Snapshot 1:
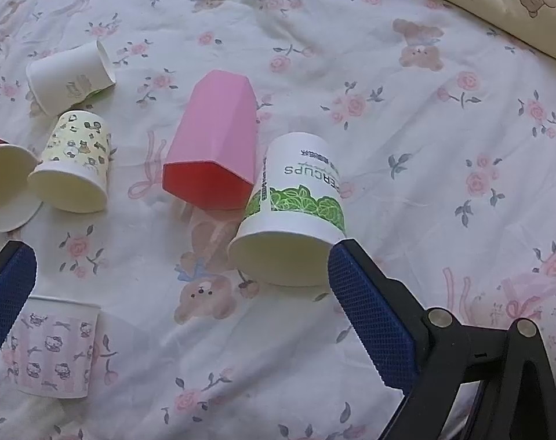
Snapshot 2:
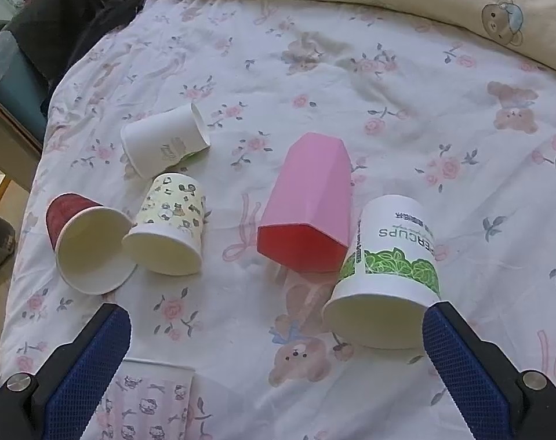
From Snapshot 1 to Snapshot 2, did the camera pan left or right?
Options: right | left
left
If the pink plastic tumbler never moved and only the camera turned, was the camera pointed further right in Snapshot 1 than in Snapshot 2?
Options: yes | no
yes
